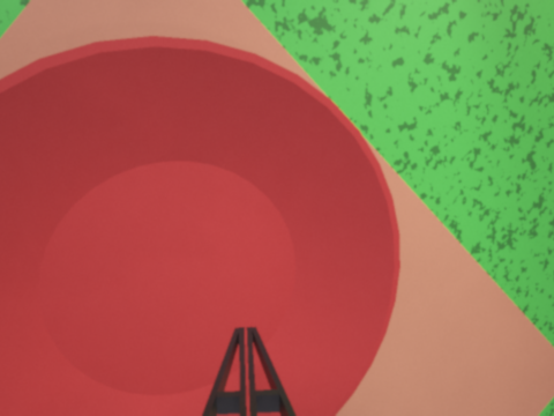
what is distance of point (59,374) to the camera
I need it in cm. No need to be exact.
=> 14
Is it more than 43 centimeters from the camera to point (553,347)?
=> no
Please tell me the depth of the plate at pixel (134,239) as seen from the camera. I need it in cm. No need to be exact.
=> 14
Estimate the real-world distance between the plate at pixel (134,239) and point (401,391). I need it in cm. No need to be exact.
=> 18
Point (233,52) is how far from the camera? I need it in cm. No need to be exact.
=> 12
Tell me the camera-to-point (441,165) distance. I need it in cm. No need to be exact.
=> 19
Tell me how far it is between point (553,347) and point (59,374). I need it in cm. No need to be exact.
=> 30
